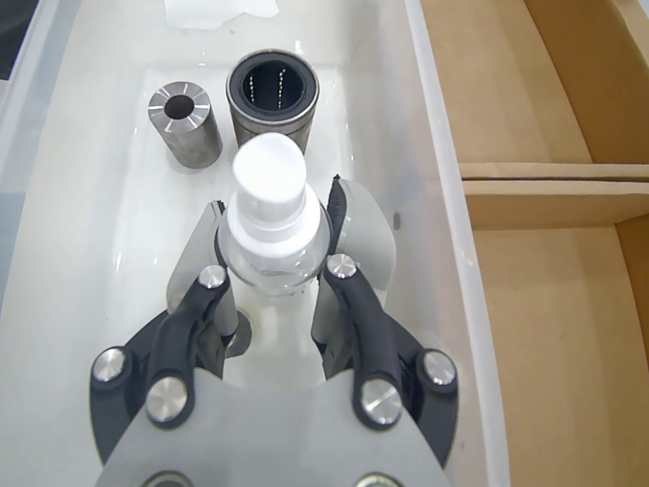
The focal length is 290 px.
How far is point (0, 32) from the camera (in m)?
0.387
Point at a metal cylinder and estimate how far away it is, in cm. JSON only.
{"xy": [184, 129], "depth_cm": 17.2}
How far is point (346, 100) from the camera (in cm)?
23.9
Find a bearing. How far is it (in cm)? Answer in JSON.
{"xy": [273, 99], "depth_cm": 18.8}
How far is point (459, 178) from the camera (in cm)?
11.7
